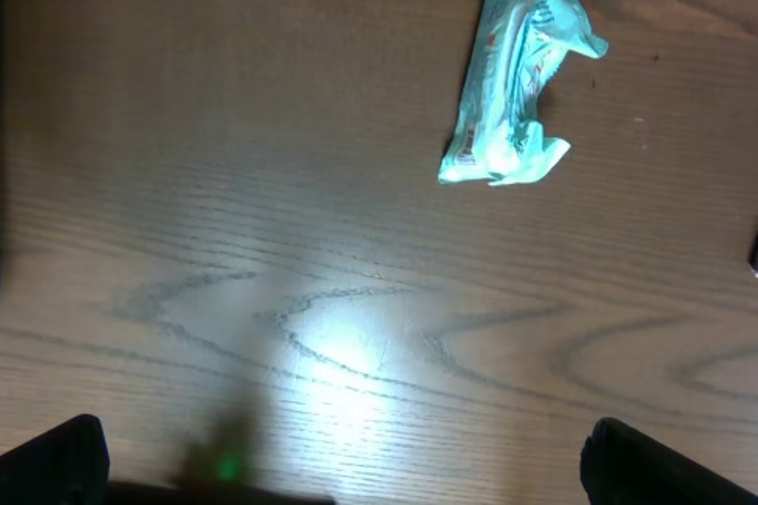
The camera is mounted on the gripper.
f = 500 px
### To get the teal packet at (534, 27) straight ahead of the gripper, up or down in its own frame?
The gripper should go up.

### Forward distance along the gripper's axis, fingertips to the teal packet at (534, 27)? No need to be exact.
Around 8 in forward.

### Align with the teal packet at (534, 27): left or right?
Confirmed: right.

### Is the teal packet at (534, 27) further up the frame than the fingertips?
Yes.

